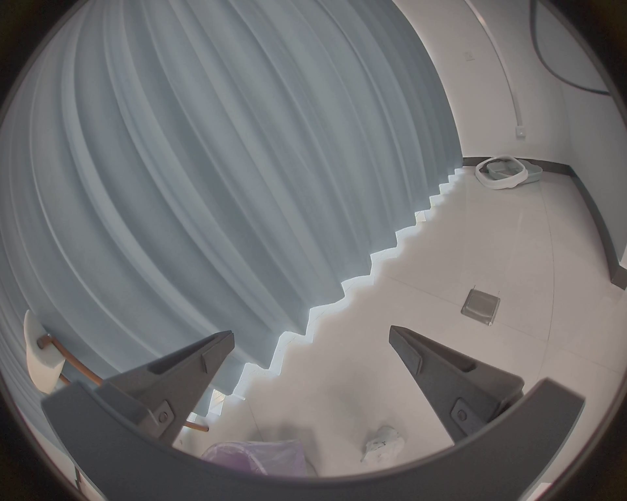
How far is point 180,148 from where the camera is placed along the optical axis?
0.30 m

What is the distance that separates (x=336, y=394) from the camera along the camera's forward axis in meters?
0.42

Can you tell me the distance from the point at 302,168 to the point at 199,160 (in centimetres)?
28.3

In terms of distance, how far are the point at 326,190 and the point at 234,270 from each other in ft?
1.25

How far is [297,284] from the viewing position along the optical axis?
600mm

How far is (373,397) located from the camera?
37.1cm

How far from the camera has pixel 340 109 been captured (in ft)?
1.43

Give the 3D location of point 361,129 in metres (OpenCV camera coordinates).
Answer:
(0.166, -0.409, 0.484)

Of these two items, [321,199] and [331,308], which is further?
[331,308]

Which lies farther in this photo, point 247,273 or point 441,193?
point 441,193

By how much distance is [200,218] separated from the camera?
0.39 meters

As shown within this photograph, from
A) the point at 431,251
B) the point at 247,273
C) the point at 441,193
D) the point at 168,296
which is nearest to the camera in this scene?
the point at 168,296

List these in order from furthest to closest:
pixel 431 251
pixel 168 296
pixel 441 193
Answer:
pixel 441 193, pixel 431 251, pixel 168 296

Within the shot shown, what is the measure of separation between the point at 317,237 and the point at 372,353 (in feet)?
1.40

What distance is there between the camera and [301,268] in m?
0.58

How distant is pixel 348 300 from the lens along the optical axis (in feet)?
2.31

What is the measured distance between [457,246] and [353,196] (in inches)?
19.93

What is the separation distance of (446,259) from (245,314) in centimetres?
80.3

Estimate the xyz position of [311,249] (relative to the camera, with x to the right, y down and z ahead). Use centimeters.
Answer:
(-0.4, -0.6, 55.5)

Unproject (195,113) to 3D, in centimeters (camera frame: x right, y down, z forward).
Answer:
(-29.4, -34.5, 29.6)

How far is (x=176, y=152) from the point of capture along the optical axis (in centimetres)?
29.5

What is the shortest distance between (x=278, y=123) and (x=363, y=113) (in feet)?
1.03

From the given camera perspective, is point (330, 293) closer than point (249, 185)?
No
